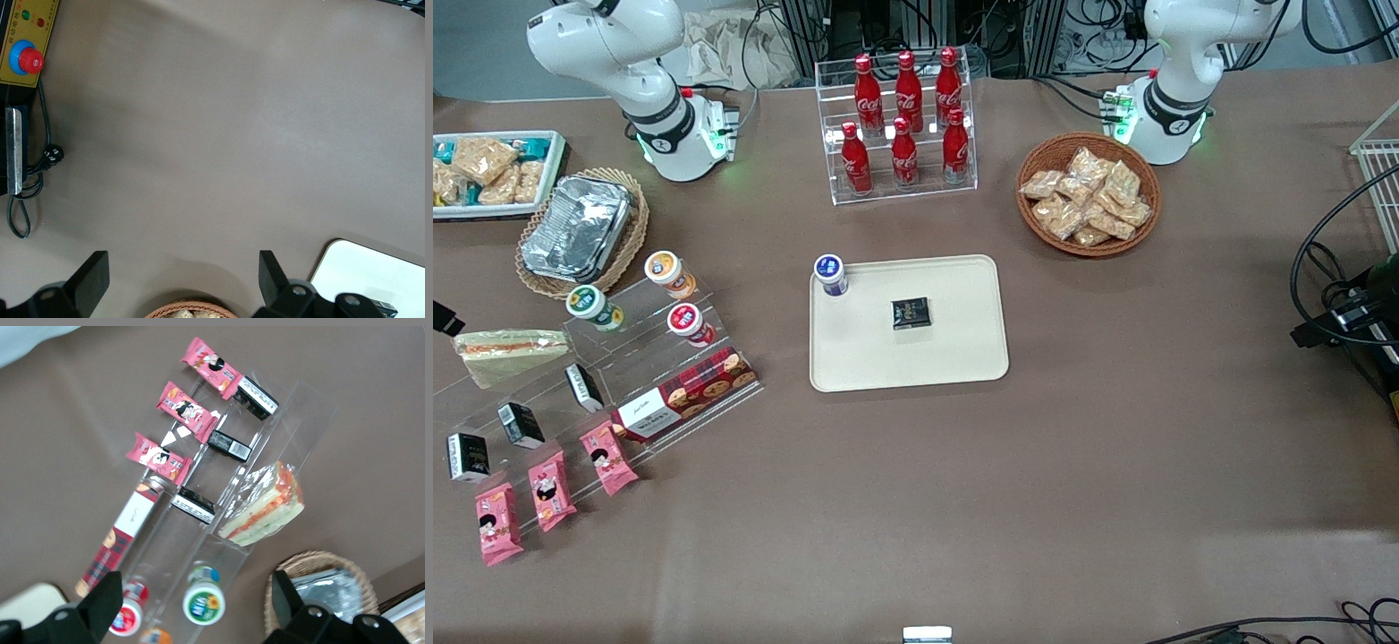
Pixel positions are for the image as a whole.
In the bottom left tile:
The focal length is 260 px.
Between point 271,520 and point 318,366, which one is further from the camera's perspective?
point 318,366

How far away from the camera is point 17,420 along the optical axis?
1.774 ft

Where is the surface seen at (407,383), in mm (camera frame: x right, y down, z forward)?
(425, -225, 562)

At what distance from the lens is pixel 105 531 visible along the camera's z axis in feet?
1.853

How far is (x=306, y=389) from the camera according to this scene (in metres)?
0.556

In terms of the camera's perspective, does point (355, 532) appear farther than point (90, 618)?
Yes

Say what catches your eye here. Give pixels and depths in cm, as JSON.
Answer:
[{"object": "green-lidded cup", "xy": [204, 601], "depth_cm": 34.4}]

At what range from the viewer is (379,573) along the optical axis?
1.951ft

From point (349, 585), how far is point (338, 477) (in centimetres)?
22.9

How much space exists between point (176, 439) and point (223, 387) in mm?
149

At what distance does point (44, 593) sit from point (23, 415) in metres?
0.394

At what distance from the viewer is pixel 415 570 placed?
59.7cm

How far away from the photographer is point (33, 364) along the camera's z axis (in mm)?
533

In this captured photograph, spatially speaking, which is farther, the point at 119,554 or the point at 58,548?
the point at 58,548

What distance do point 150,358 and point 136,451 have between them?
210mm

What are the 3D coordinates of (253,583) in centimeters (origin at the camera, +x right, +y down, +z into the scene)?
(8.9, 22.6, 58.6)

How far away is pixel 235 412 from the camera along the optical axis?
0.551 metres

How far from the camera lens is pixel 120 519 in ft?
1.482
